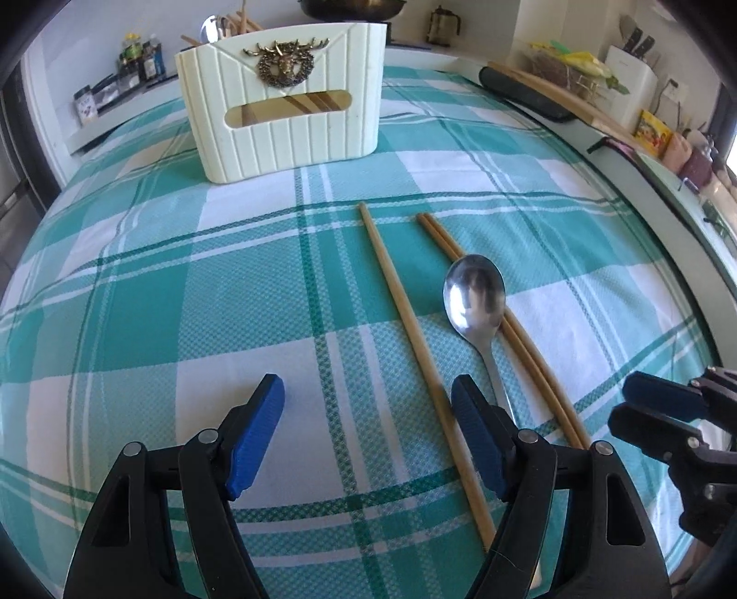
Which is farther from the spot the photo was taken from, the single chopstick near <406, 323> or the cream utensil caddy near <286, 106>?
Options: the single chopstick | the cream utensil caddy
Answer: the cream utensil caddy
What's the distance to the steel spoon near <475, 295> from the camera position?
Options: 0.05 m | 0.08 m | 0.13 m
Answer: 0.13 m
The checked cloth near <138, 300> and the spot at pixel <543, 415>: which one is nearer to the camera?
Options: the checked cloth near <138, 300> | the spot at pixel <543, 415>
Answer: the spot at pixel <543, 415>
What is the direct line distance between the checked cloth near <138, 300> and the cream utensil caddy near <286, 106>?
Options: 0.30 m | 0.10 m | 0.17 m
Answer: 0.17 m
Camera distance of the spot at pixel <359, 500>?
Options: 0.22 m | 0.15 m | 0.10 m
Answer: 0.10 m
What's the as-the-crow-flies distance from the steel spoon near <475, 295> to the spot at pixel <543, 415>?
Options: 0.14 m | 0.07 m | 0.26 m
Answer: 0.07 m
